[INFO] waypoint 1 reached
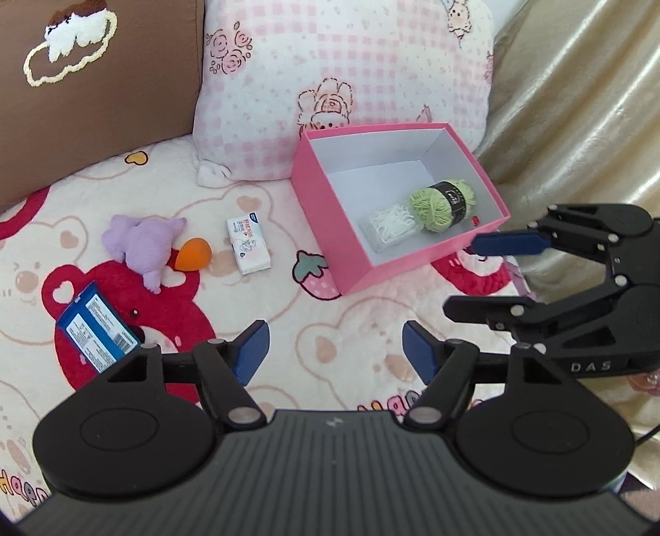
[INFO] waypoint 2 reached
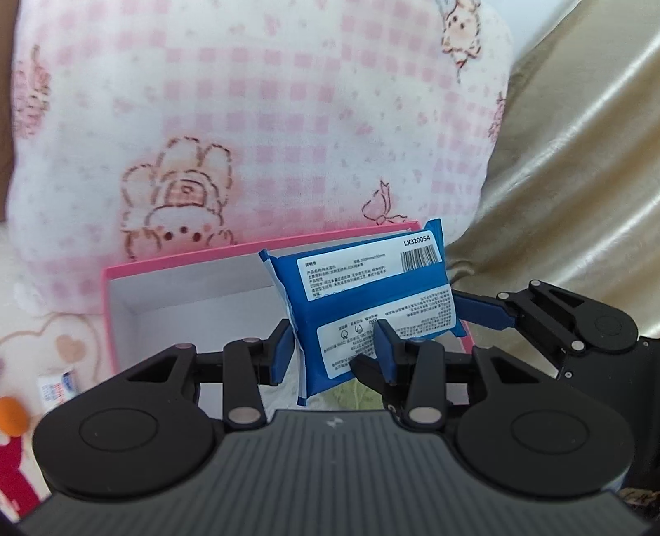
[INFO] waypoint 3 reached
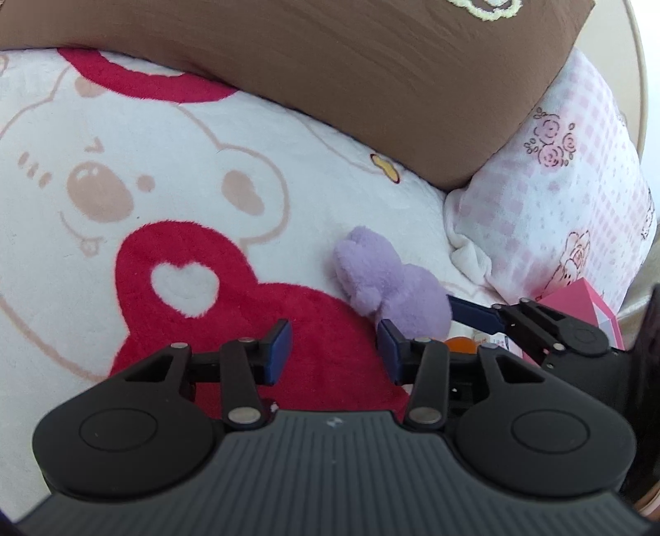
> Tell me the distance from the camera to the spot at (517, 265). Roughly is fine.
The camera's distance to the spot at (517, 265) comes out to 31 cm.
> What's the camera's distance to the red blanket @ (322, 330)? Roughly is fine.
From the look of it, the red blanket @ (322, 330) is 19 cm from the camera.
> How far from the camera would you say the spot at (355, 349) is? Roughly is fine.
The estimated depth of the spot at (355, 349) from the camera is 20 cm.
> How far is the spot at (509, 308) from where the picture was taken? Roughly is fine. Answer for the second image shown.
The range from the camera to the spot at (509, 308) is 16 cm.
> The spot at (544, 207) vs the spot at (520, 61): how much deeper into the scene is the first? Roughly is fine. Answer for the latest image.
Compared with the spot at (520, 61), the spot at (544, 207) is farther from the lens by 7 cm.
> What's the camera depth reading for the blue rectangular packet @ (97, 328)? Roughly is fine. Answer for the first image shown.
From where the picture was taken, the blue rectangular packet @ (97, 328) is about 29 cm away.
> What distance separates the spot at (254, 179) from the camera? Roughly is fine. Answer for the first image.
From the lens, the spot at (254, 179) is about 45 cm away.
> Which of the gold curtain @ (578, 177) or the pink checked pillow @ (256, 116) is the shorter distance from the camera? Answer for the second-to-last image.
Of the two, the gold curtain @ (578, 177) and the pink checked pillow @ (256, 116), the one nearest the camera is the pink checked pillow.
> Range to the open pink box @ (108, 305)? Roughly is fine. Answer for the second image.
The camera sees the open pink box @ (108, 305) at a depth of 16 cm.
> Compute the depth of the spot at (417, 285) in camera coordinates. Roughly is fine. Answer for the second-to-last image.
Measured from the camera, the spot at (417, 285) is 18 cm away.
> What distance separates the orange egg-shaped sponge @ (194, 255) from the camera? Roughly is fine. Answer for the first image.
The orange egg-shaped sponge @ (194, 255) lies at roughly 36 cm from the camera.
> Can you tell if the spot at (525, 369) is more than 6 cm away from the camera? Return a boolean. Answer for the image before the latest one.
true
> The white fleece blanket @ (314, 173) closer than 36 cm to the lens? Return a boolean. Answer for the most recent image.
true
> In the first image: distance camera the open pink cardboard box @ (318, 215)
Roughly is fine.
The photo places the open pink cardboard box @ (318, 215) at a depth of 42 cm.
